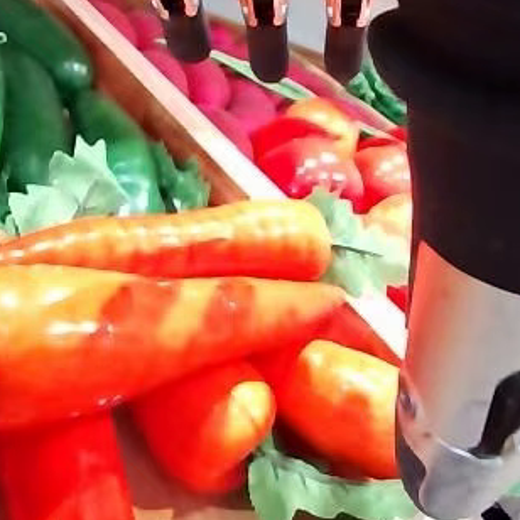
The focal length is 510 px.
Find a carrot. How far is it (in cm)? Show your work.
Position in the image: (201, 422)
Edge pixels: (155, 459), (273, 400)
Size in pixels = sqrt((273 - 155)^2 + (459 - 400)^2) = 132 px
Real size: about 4.3 cm
Distance from the camera = focal length * real size / size in pixels = 510 * 4.3 / 132 = 16.6 cm
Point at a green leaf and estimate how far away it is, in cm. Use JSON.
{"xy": [289, 487], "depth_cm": 16.4}
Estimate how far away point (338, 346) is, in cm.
20.8
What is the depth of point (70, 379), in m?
0.137
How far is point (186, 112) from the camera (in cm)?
34.6
